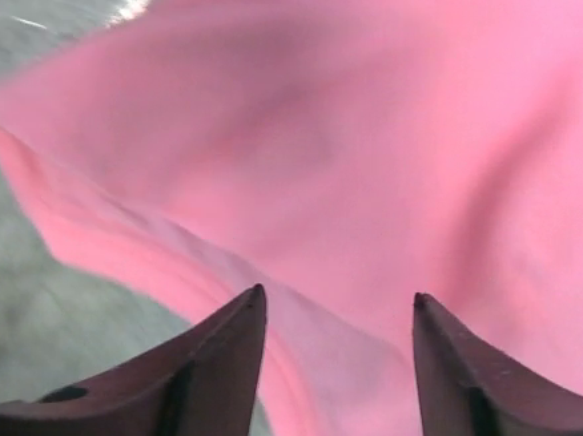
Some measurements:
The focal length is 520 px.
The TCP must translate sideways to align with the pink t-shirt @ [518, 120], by 7.2 centimeters right.
